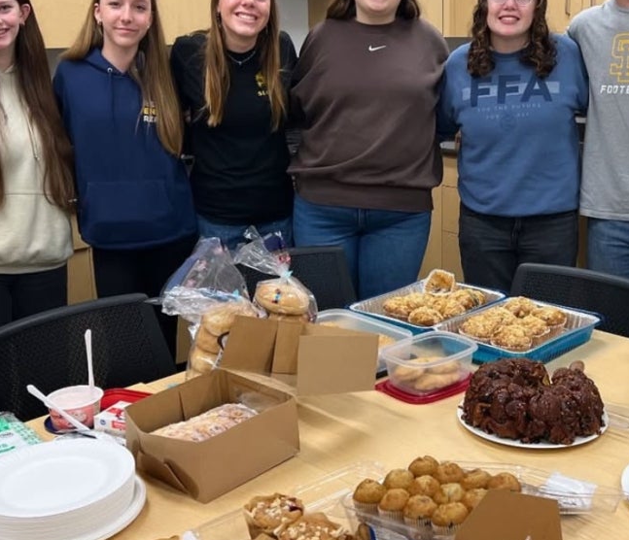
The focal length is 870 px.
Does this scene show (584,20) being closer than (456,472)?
No

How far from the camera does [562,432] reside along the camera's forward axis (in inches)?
54.6

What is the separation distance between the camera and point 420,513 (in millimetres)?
1067

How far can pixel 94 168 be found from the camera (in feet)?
7.80

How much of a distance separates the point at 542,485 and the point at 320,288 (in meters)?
1.22

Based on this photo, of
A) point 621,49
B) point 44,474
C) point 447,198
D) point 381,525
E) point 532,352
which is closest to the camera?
point 381,525

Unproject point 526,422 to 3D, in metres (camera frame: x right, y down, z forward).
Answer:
(0.35, 0.25, 1.41)

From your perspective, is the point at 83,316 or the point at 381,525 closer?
the point at 381,525

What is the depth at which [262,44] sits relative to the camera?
250 cm

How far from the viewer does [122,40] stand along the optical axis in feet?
7.60

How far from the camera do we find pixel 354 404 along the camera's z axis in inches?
64.0

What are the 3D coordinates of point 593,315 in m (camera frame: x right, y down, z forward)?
(0.62, 0.10, 1.90)

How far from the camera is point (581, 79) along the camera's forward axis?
8.13 feet

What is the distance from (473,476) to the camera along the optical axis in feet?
3.83

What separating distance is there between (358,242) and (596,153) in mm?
758

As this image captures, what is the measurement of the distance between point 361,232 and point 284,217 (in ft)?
0.81

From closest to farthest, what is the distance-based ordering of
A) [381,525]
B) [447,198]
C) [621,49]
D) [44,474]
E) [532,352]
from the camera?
[381,525] < [44,474] < [532,352] < [621,49] < [447,198]

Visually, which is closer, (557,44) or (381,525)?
(381,525)

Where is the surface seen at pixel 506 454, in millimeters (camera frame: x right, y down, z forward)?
(311, 299, 1398)

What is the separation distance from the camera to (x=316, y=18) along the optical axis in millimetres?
4620

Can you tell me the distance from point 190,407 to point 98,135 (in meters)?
1.11

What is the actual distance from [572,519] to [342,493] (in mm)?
319

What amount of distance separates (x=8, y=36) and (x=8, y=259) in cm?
57
